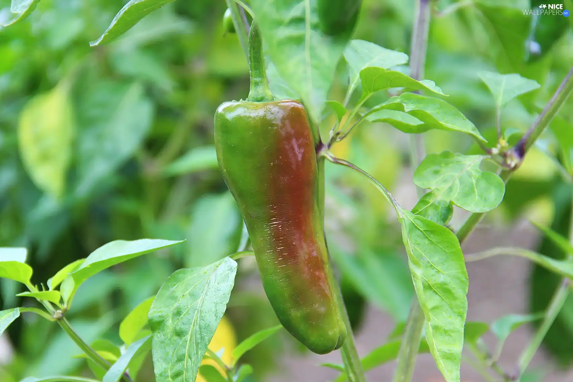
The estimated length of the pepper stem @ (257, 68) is 0.03 m.
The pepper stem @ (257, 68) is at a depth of 0.34 m.
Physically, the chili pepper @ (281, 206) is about 0.12 m in length.
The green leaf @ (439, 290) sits 0.32 m from the camera.
